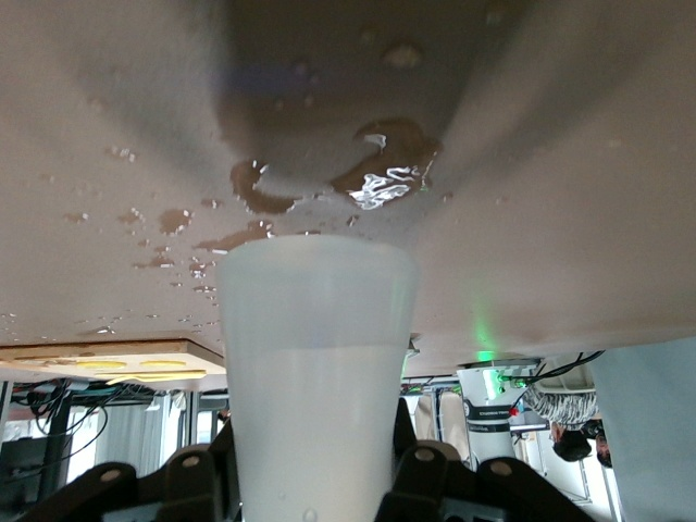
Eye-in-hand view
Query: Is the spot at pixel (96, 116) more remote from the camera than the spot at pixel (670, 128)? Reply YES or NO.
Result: NO.
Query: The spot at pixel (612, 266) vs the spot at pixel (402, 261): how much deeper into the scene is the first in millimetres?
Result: 177 millimetres.
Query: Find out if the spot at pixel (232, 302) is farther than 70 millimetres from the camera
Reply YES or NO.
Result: YES.
